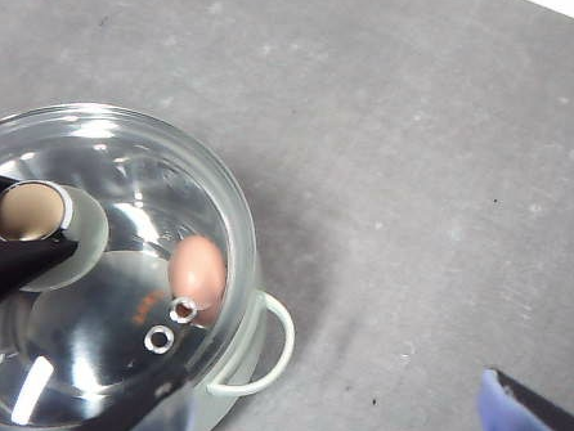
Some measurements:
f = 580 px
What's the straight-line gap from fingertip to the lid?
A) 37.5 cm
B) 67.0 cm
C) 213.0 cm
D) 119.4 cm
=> A
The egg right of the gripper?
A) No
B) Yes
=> A
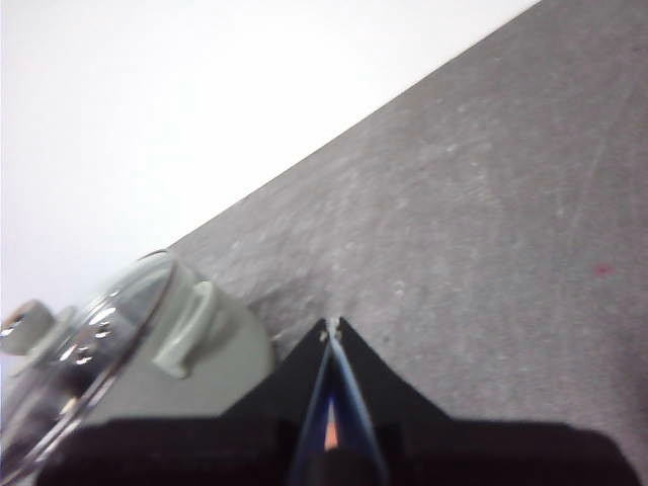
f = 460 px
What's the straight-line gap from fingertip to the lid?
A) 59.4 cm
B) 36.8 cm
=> B
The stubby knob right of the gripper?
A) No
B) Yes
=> A
